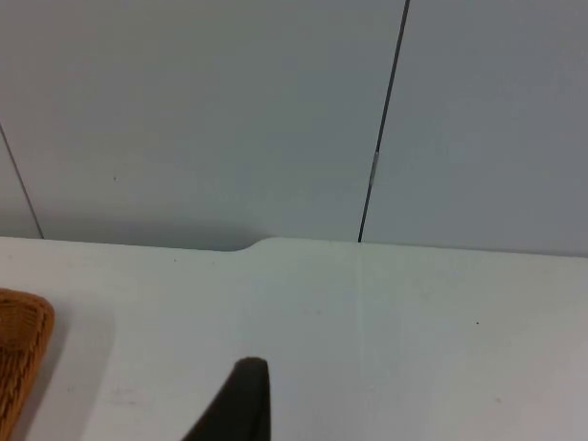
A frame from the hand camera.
[INFO] the grey wall near (231,109) / the spot at pixel (524,95) distance: 28.8 cm
[INFO] distance from camera to the grey wall near (231,109): 60.1 cm
[INFO] measured distance the spot at pixel (164,402) to the spot at pixel (149,270): 17.4 cm
[INFO] camera range to the spot at pixel (101,353): 60.6 cm
